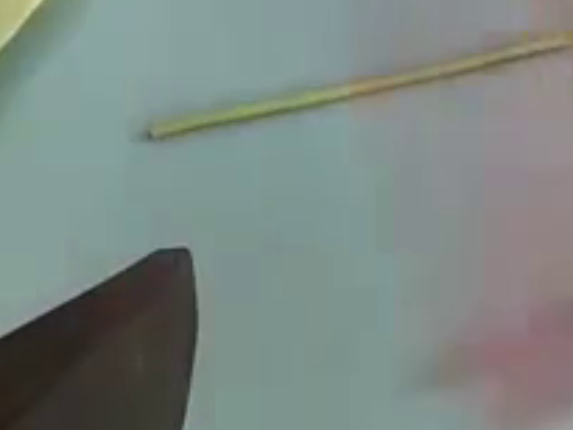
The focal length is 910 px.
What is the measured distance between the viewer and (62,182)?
257mm

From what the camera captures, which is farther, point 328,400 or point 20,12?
point 20,12

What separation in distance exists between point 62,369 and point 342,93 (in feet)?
0.676

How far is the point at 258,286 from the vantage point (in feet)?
0.792

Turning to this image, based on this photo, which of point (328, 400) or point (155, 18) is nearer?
point (328, 400)

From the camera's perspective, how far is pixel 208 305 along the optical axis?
239mm

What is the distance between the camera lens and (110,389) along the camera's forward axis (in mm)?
83

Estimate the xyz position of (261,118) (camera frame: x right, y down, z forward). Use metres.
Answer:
(-0.006, -0.029, 0.269)

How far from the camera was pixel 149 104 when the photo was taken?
0.888 feet

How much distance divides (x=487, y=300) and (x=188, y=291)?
0.496 ft

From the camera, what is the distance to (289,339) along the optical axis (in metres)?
0.234

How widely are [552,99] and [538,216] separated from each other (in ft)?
0.146

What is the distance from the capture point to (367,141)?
265mm

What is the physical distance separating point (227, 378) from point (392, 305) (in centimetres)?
4.6

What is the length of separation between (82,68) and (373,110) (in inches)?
3.43

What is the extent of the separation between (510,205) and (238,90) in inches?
3.43

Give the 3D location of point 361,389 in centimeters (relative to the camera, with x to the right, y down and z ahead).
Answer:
(1.9, 4.2, 22.7)

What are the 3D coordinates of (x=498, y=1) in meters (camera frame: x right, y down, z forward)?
(0.072, -0.072, 0.296)

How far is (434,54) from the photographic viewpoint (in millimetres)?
283

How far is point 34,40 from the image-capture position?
0.926 feet
